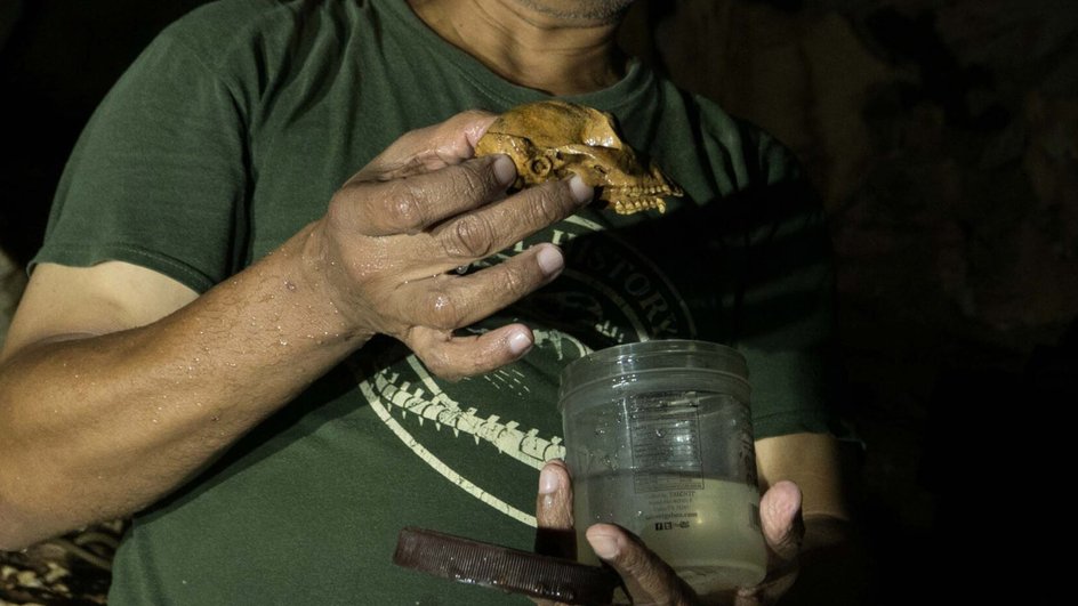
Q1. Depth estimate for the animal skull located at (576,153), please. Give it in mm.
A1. The animal skull located at (576,153) lies at roughly 1037 millimeters from the camera.

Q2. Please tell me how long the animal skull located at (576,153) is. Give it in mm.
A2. The physical length of the animal skull located at (576,153) comes to roughly 115 millimeters.

